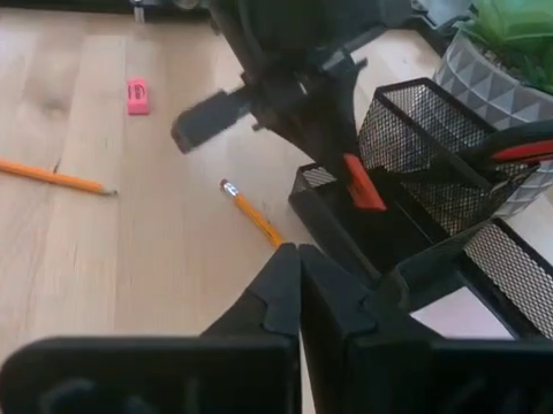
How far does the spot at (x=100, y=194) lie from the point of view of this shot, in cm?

29 cm.

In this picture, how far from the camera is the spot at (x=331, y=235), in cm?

About 27 cm.

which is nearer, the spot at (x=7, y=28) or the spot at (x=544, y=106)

The spot at (x=544, y=106) is nearer.

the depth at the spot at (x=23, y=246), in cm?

I'd estimate 25 cm.

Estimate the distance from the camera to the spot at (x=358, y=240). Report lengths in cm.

Looks like 29 cm.

